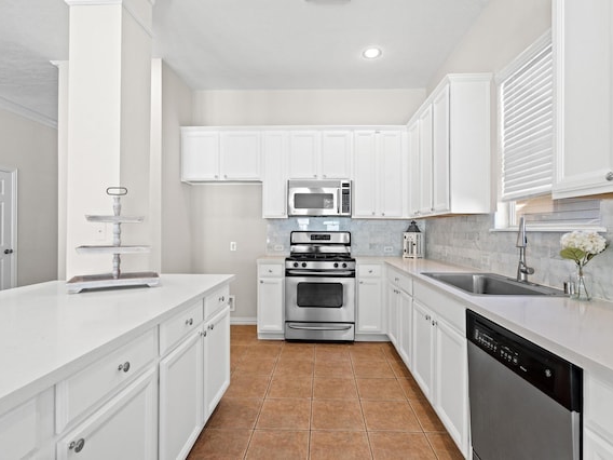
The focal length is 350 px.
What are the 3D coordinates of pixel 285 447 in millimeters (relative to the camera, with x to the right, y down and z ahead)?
(-118, 1234, 1983)

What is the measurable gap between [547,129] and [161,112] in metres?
3.30

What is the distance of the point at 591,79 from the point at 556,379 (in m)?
1.02

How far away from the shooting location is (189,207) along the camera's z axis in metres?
4.34

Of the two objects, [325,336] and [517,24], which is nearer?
[517,24]

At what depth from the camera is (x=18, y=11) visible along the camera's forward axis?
2774mm

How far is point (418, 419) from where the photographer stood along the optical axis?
7.39ft

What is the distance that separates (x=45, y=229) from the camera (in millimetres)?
5148

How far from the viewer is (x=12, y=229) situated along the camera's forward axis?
4670 mm

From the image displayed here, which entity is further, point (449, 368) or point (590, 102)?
point (449, 368)

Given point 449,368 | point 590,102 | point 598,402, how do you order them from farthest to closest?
point 449,368
point 590,102
point 598,402

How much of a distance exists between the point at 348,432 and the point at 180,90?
3819 mm

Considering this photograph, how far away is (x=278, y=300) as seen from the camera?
3.74 m

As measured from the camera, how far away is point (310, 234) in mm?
4192

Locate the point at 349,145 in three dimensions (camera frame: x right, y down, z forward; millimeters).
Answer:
(485, -959, 3937)

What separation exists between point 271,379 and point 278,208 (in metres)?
1.85

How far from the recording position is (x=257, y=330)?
13.1 feet

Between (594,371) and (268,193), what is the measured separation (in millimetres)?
3421

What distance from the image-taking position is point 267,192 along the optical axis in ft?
13.1

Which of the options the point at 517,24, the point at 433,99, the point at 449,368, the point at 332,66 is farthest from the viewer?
the point at 332,66

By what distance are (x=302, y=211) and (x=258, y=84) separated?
63.6 inches

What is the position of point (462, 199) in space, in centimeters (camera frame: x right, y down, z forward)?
(117, -23, 258)

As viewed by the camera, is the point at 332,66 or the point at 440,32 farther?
the point at 332,66
